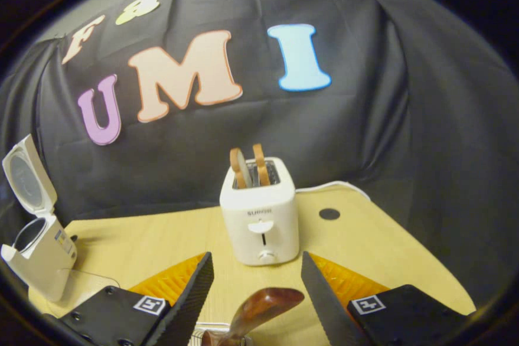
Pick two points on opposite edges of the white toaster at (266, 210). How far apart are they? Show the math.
Actual size ≈ 12.2 cm
Opposite edges: (223, 215), (296, 207)
Size in pixels = √((296 - 223)² + (215 - 207)²) = 73 px
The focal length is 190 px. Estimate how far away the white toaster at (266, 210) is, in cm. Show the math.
Distance = focal length × actual size / size in pixels = 190 × 12.2 / 73 = 31.8 cm
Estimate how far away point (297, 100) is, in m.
0.575
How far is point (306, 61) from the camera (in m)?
0.521
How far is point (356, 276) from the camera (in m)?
0.098
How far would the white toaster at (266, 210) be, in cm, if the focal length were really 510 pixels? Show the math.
Distance = focal length × actual size / size in pixels = 510 × 12.2 / 73 = 85.2 cm
